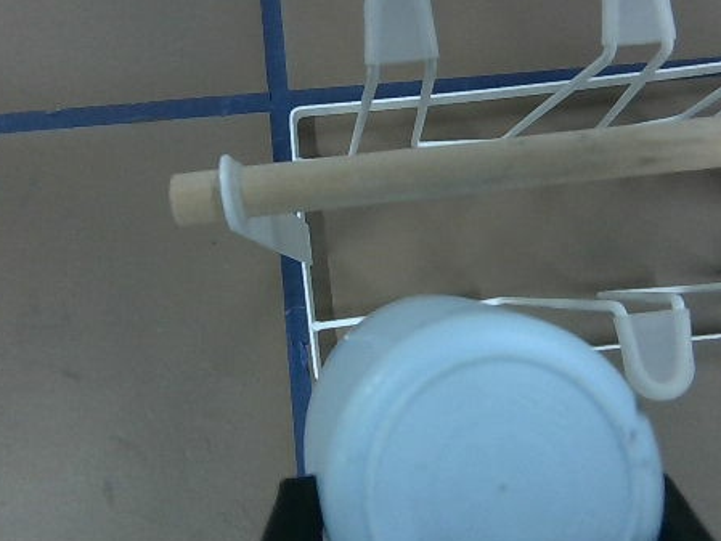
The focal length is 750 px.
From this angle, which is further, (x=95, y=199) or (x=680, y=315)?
(x=95, y=199)

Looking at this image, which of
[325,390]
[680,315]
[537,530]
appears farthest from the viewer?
[680,315]

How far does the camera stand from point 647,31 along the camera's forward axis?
20.3cm

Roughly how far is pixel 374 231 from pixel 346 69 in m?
0.082

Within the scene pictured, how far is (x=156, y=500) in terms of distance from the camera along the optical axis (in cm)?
36.4

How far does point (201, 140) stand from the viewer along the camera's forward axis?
372mm

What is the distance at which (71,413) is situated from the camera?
1.209 feet

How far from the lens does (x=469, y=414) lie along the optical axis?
131 millimetres

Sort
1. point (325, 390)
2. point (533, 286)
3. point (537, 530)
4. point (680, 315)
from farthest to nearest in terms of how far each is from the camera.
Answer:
point (533, 286), point (680, 315), point (325, 390), point (537, 530)

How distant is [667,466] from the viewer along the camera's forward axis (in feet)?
1.146

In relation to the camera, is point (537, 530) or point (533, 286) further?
point (533, 286)

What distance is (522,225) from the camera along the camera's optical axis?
36.0 cm

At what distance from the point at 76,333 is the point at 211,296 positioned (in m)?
0.066

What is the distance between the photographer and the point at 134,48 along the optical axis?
1.236 feet

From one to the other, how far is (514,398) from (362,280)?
9.19 inches

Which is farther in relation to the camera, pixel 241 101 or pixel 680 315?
pixel 241 101

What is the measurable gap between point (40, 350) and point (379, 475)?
0.286m

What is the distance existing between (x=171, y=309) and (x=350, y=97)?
0.135 m

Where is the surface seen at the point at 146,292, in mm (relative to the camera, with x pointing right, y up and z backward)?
(-102, -11, -369)

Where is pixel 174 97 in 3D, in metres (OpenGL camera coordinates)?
(-0.092, 0.086, -0.374)

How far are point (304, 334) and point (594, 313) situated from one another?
0.141m

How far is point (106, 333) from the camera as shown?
0.370 metres

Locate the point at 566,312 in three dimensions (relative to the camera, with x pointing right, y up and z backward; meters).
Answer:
(0.099, -0.020, -0.356)
